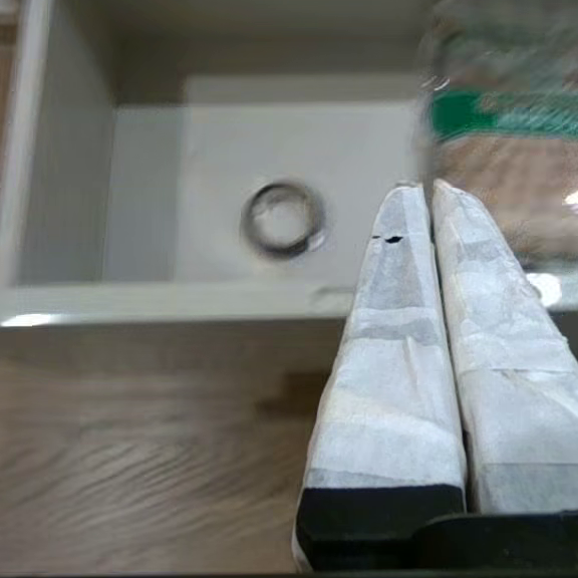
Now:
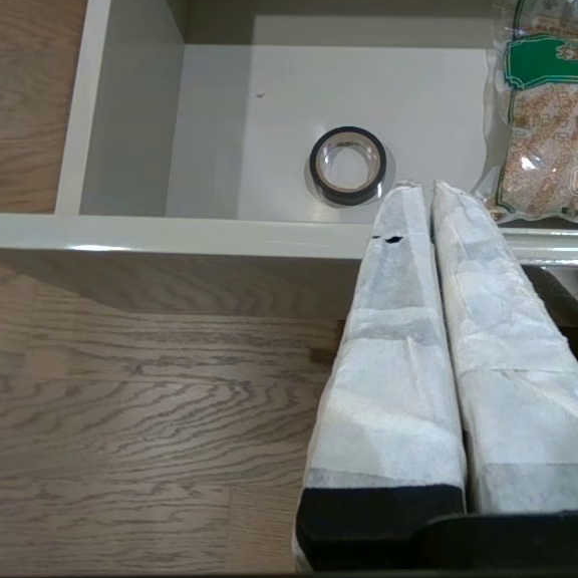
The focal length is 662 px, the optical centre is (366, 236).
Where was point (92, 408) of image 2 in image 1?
[30, 479]
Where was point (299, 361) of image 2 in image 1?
[246, 413]
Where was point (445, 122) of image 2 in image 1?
[375, 173]
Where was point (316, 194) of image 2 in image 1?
[254, 250]
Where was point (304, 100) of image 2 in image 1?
[238, 158]
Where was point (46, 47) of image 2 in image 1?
out of view
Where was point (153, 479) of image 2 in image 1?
[97, 549]
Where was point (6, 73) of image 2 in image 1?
out of view
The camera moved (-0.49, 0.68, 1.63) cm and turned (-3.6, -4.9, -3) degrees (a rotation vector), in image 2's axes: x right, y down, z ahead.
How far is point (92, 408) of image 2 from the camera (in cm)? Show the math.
Same point in image 1: (30, 479)
Lens distortion: small
With the camera's turn undone = (30, 479) rotated by (3.6, 4.9, 3) degrees = (94, 409)
Parallax in x = 94 - 92 = 2 px, too small to triangulate
Depth ~ 88.8 cm
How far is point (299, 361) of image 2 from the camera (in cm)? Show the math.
Same point in image 1: (246, 413)
Lens distortion: small
With the camera's turn undone = (246, 413) rotated by (3.6, 4.9, 3) degrees = (297, 362)
Parallax in x = 297 - 299 = -2 px, too small to triangulate
Depth ~ 89.7 cm
